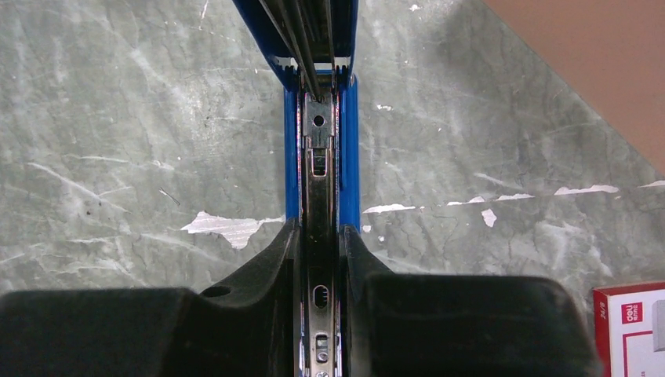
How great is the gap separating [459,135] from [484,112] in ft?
0.051

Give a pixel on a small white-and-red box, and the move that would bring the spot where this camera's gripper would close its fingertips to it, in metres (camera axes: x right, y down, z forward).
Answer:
(631, 330), offset (0.146, 0.050, 0.012)

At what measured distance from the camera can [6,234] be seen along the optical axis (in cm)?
17.2

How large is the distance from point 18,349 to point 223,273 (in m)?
0.148

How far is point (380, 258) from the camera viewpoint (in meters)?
0.170

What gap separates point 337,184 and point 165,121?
0.307 feet

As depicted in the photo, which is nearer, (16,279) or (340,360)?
(340,360)

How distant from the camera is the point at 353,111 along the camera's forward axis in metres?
0.140

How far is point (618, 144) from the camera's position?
161mm

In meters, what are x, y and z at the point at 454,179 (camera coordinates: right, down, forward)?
(0.056, -0.004, 0.165)

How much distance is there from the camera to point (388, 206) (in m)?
0.167

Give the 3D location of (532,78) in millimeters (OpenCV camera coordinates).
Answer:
(91, -51, 159)

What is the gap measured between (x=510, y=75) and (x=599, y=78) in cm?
3.7

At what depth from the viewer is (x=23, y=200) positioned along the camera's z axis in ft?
0.556

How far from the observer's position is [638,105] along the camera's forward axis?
0.147m

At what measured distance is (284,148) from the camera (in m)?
0.164

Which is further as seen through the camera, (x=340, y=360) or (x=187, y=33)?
(x=187, y=33)
